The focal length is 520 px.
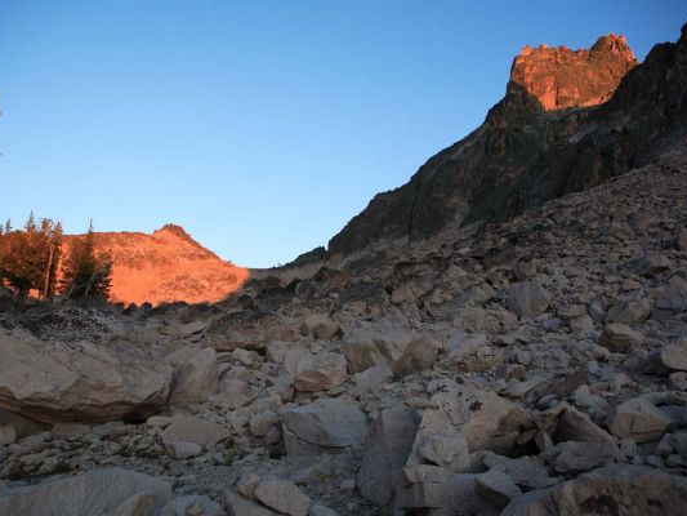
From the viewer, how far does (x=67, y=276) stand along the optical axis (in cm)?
3532

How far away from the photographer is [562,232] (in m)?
13.0

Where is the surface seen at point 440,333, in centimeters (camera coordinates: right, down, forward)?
(175, 137, 946)

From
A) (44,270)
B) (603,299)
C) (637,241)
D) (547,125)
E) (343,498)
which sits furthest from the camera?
(547,125)

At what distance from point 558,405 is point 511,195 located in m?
27.7

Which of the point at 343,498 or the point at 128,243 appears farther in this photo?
the point at 128,243

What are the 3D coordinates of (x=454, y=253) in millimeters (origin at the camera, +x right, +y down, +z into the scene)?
(3069, -124, 14474)

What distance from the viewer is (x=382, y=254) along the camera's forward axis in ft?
136

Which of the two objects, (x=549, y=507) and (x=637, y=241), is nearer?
(x=549, y=507)

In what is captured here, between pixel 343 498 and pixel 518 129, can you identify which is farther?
pixel 518 129

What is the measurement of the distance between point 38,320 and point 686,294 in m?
9.56

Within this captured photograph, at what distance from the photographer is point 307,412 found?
6.08 m

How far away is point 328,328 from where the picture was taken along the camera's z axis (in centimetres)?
1094

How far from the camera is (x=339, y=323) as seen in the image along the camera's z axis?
11336 mm

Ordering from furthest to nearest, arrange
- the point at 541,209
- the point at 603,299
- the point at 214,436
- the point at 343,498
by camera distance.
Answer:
the point at 541,209, the point at 603,299, the point at 214,436, the point at 343,498

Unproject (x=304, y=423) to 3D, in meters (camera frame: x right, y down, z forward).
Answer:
(-0.45, 1.92, 6.04)

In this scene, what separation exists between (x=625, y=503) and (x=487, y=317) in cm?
682

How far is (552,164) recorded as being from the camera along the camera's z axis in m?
29.3

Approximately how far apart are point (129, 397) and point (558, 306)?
7.02 meters

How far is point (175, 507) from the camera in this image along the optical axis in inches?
171

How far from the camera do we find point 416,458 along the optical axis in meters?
4.09

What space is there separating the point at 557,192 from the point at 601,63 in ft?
117

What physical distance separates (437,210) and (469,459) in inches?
1552
